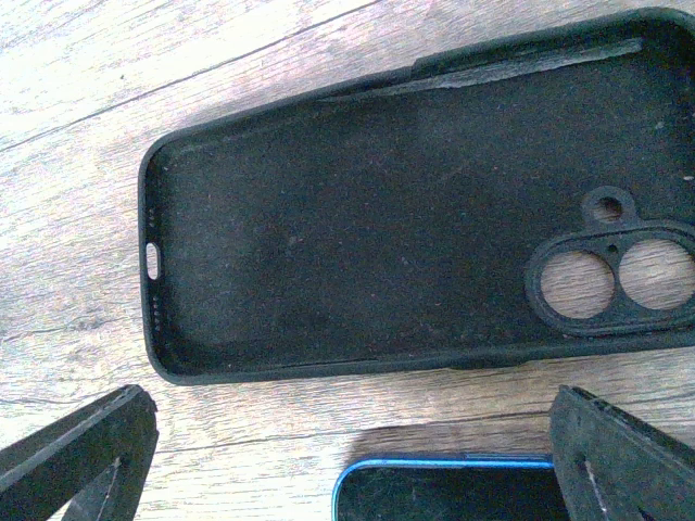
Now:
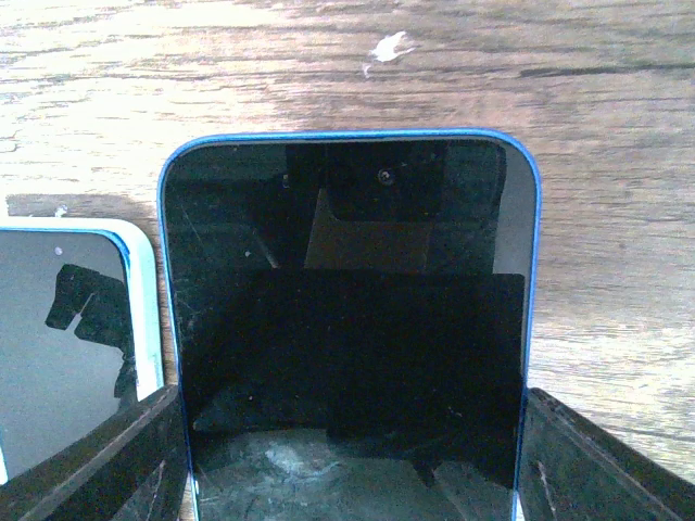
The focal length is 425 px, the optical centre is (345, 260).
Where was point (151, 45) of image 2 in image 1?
out of view
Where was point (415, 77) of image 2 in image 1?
out of view
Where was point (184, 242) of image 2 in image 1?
moved
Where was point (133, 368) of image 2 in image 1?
out of view
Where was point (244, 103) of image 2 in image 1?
out of view
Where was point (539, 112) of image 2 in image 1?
out of view
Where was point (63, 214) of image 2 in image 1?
out of view
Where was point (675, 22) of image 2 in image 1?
out of view
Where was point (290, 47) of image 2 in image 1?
out of view
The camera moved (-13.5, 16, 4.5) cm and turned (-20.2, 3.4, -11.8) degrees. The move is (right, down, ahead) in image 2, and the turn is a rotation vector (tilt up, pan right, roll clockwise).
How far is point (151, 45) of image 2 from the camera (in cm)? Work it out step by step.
In image 1: out of view, so can't triangulate
Depth ~ 13.8 cm
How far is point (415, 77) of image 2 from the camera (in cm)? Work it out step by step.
In image 1: out of view, so can't triangulate
Depth ~ 12.2 cm
